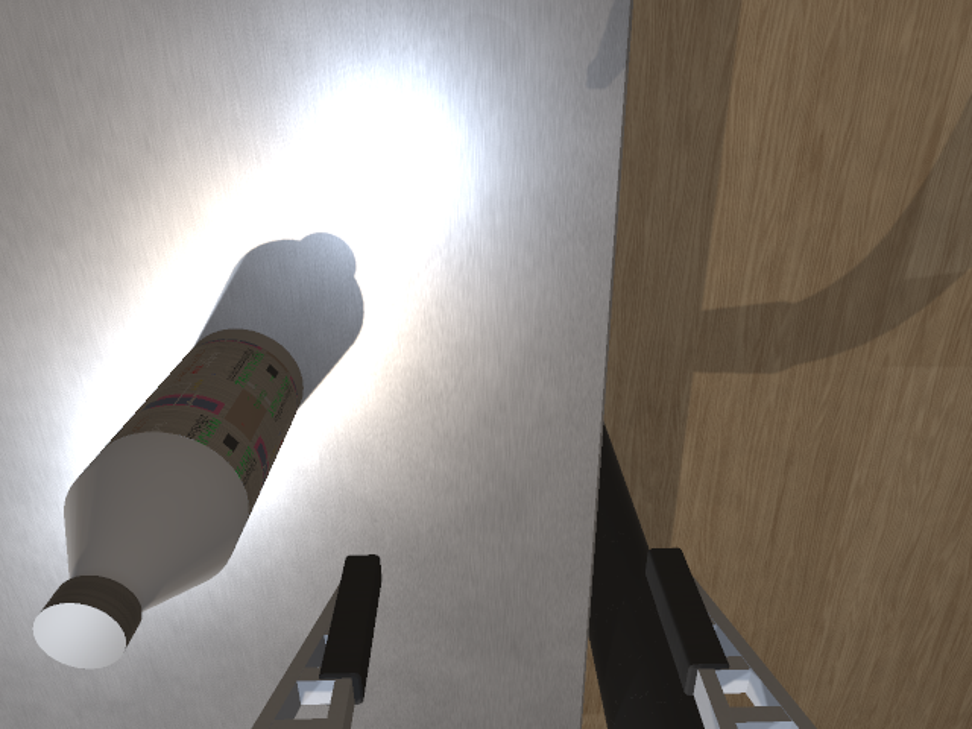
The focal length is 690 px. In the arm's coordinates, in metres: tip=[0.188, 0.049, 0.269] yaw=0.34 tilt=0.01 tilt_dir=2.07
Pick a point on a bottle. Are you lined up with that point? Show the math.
Bottle: pixel (169, 492)
Spot straight below the gripper: (488, 279)
Offset right in the picture ~ -0.127 m
Offset up in the picture ~ -0.037 m
Picture right, in the arm's axes = (cos(yaw), sin(yaw)) = (cos(0.34), sin(0.34)) = (0.943, 0.333)
Picture up, in the arm's axes = (-sin(yaw), cos(yaw)) = (-0.333, 0.943)
Move = offset right * picture right + offset up * picture up = -0.127 * (0.943, 0.333) + (-0.037) * (-0.333, 0.943) = (-0.107, -0.077) m
New position = tip + move = (0.188, 0.049) + (-0.107, -0.077) = (0.081, -0.028) m
Distance to move = sqrt((-0.107)**2 + (-0.077)**2) = 0.132 m
Lined up (within 0.02 m)? 0.132 >= 0.02, so no
